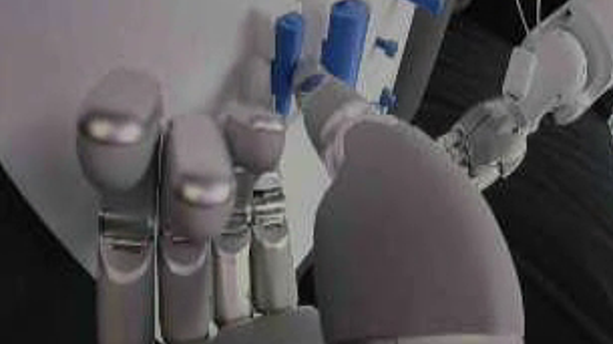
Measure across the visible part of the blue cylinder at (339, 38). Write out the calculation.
Real size ~ 2.2 cm
Edges: (326, 35), (364, 44)
Size in the image = sqrt((364 - 326)**2 + (44 - 35)**2) = 39 px
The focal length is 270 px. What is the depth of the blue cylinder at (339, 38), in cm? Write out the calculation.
Distance from the camera = focal length * real size / size in the image = 270 * 2.2 / 39 = 15.2 cm
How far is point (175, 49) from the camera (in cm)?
10.3
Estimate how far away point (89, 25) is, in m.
0.071
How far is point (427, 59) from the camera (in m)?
0.552
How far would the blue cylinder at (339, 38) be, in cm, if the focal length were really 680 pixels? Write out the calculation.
Distance from the camera = focal length * real size / size in the image = 680 * 2.2 / 39 = 38.4 cm
